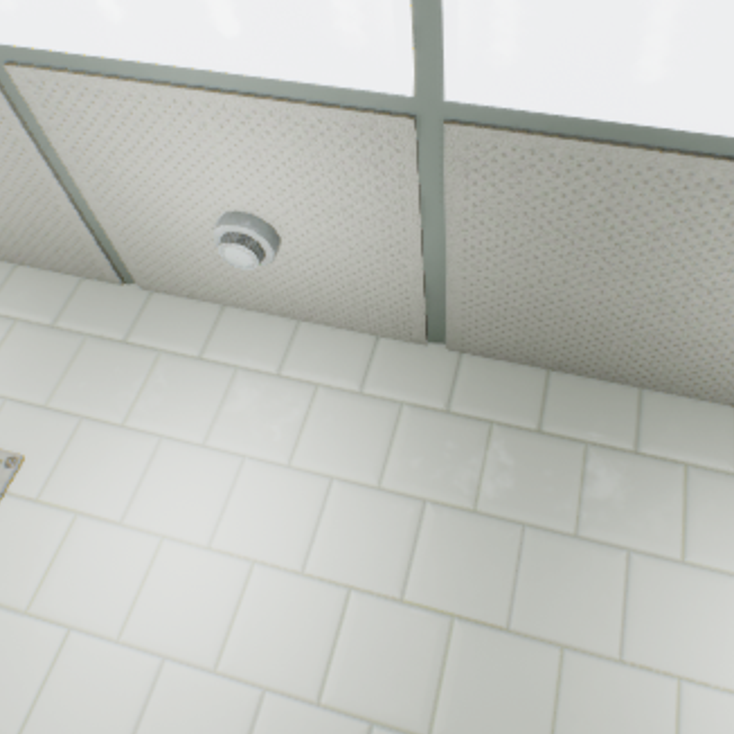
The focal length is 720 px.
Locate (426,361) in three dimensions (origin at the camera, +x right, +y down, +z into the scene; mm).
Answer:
(175, -28, 2090)

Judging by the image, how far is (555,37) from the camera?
3.63ft

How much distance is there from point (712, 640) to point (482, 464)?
2.09 feet

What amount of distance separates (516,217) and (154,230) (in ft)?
3.37

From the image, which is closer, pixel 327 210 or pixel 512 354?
pixel 327 210

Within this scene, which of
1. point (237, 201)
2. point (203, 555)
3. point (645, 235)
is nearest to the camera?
point (645, 235)

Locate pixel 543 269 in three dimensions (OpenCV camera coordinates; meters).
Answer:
(0.41, -0.23, 1.65)

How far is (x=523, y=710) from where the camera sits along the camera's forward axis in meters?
1.66

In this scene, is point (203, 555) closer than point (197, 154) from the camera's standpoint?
No

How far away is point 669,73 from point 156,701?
168 cm

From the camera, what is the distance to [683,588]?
1.74 m

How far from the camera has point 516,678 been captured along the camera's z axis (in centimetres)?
169

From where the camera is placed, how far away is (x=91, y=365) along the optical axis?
2.19 m

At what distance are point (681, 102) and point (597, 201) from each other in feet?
0.95

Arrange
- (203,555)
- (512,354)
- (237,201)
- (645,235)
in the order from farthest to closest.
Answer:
(512,354) > (203,555) > (237,201) > (645,235)

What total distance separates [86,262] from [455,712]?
63.9 inches

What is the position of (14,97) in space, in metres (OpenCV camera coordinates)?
(-0.83, -0.64, 1.67)

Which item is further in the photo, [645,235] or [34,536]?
[34,536]

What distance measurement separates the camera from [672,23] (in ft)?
3.38

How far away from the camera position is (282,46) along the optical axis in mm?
1284

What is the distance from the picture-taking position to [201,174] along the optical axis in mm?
1701

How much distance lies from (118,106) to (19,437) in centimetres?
102

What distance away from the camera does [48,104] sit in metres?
1.63
